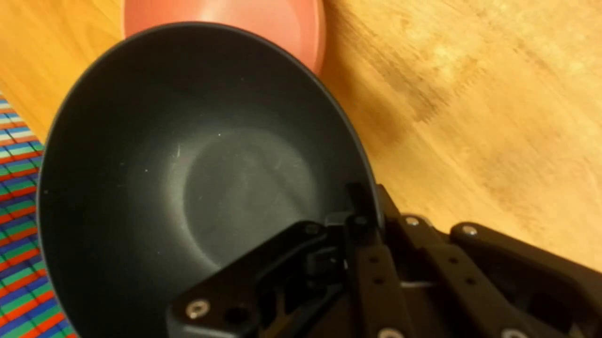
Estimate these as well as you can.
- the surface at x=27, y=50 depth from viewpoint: 0.436 m
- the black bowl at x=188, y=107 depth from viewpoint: 0.202 m
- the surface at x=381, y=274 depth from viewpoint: 0.091 m
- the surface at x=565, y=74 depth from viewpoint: 0.228 m
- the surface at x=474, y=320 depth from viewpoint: 0.074 m
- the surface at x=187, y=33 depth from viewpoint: 0.155 m
